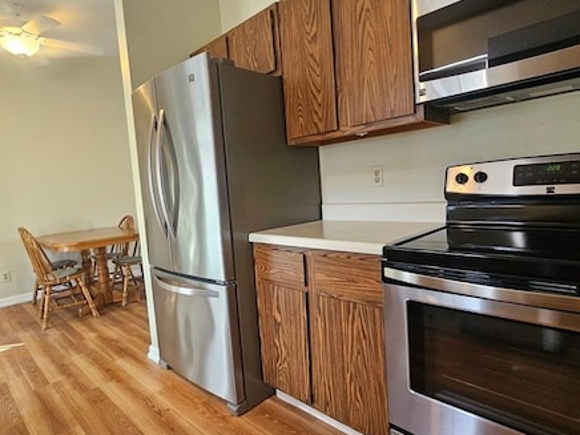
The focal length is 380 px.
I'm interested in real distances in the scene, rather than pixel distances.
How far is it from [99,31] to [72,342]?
9.96 ft

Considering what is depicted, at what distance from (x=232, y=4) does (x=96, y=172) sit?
3095 millimetres

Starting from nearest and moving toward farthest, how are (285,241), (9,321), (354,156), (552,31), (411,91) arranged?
(552,31) → (411,91) → (285,241) → (354,156) → (9,321)

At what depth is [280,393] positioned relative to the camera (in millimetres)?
2038

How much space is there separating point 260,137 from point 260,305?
878mm

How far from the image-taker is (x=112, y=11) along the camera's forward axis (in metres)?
3.43

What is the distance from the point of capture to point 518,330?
1069 mm

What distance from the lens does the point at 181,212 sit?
2.01 meters

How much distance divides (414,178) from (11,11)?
3.41 metres

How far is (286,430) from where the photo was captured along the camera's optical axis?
5.89 feet

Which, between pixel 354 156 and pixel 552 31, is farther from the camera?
pixel 354 156

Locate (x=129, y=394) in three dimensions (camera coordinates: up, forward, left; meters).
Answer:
(-1.04, 2.20, 0.94)

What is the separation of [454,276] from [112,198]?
4.80m

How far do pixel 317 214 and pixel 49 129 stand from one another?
390 cm

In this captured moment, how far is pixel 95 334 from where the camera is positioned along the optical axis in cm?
320

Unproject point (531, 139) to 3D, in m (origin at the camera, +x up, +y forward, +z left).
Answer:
(0.30, 1.47, -0.93)

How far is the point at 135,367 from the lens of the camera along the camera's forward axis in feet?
8.30

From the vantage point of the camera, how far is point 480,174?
1.39m

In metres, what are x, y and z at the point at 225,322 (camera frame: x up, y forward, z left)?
(-0.53, 1.91, 0.33)

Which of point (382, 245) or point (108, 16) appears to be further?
point (108, 16)

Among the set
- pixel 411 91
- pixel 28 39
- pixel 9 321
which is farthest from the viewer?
pixel 9 321

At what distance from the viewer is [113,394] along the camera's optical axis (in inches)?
87.2
